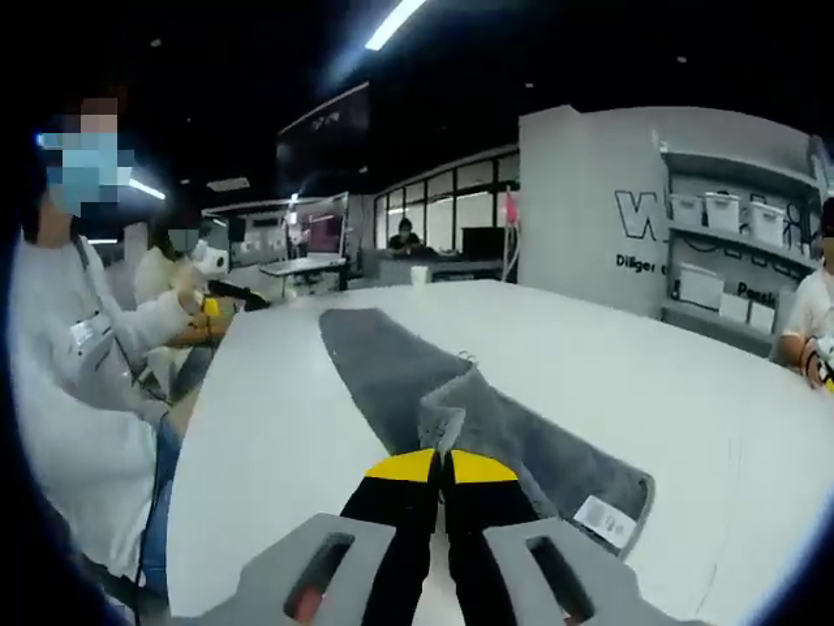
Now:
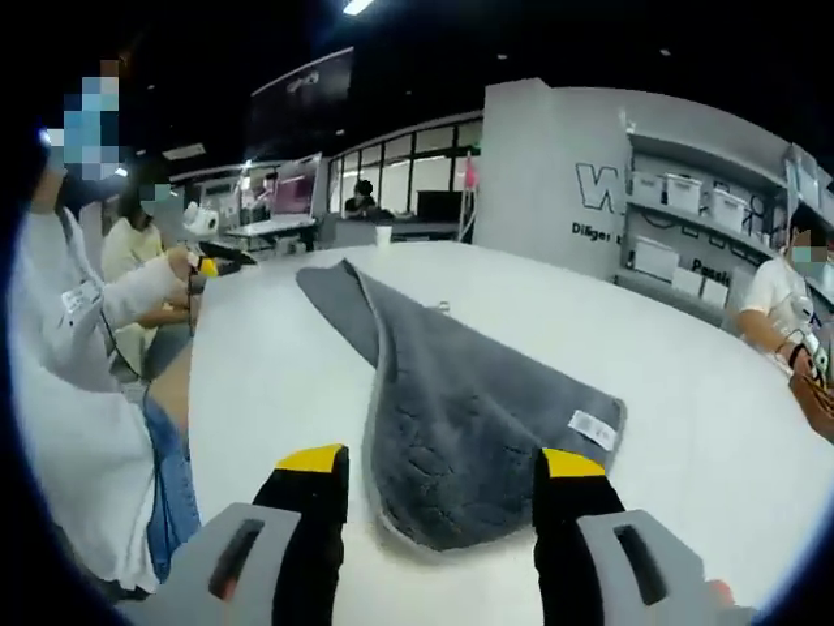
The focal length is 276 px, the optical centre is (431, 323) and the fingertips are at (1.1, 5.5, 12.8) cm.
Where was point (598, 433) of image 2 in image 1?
[611, 527]
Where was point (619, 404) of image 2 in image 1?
[647, 482]
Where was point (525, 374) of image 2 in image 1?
[541, 450]
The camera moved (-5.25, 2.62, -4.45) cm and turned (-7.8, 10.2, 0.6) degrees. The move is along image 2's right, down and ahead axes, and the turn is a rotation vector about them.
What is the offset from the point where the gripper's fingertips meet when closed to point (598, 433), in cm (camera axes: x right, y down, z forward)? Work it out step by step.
In image 1: (611, 527)
Lens distortion: too large to triangulate
Depth ≈ 21.8 cm
Right of the camera ≈ 16.3 cm
Down from the camera ≈ 10.7 cm
From the fingertips = (right, down, depth) − fingertips = (16.3, 10.7, 21.8) − (1.1, 5.5, 12.8) = (15.2, 5.2, 9.0) cm
Between the fingers? no
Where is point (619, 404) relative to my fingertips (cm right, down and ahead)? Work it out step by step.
In image 1: (647, 482)
Lens distortion: too large to triangulate
Depth ≈ 25.6 cm
Right of the camera ≈ 21.8 cm
Down from the camera ≈ 9.4 cm
From the fingertips = (right, down, depth) − fingertips = (21.8, 9.4, 25.6) − (1.1, 5.5, 12.8) = (20.7, 3.9, 12.8) cm
Between the fingers? no
